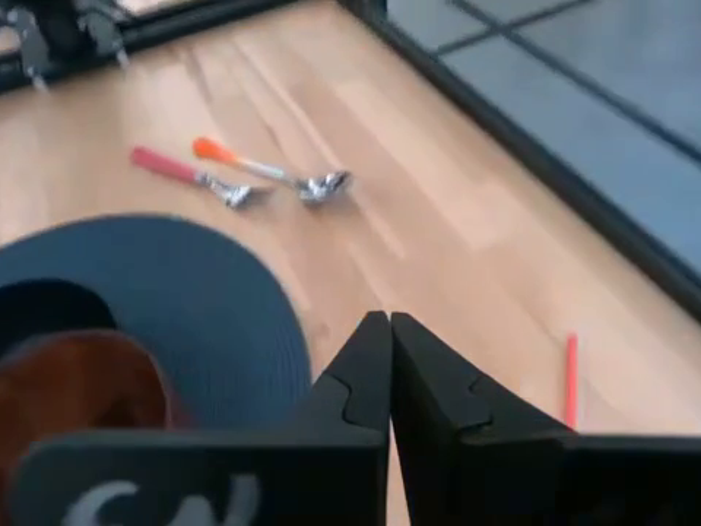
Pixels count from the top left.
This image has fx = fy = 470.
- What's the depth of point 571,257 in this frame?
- I'd say 40.8 cm.
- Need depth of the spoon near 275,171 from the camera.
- Roughly 47.3 cm.
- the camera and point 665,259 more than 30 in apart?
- Nope.
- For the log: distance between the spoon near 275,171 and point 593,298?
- About 31.0 cm.
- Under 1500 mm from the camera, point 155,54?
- Yep.
